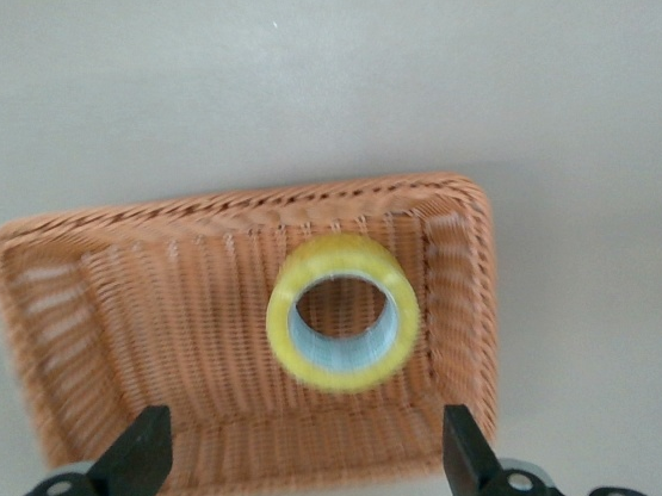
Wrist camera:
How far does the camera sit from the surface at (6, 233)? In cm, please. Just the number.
29.9
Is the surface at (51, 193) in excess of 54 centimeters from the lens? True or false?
False
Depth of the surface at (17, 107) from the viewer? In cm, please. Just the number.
33.9
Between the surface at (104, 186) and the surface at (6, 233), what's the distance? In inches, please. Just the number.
3.1
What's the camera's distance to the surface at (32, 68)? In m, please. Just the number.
0.333
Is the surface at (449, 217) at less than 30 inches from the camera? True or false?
True
